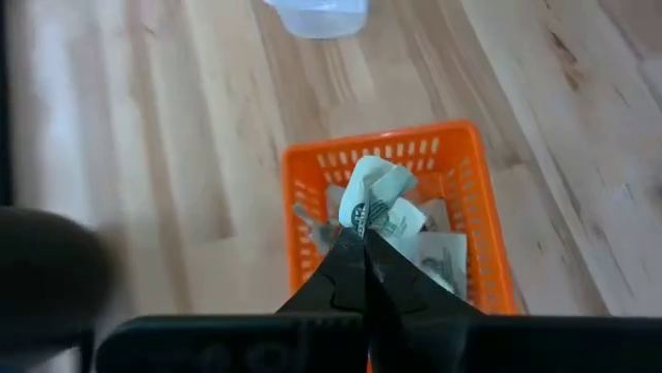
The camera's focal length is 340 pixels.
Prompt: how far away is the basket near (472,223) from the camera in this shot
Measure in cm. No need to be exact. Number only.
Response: 20

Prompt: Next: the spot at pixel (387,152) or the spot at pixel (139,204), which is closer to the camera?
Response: spot at pixel (387,152)

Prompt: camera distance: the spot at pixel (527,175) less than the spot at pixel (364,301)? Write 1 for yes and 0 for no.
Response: 0

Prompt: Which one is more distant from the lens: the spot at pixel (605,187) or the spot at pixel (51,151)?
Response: spot at pixel (51,151)

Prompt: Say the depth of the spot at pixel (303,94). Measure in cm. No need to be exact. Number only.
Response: 28

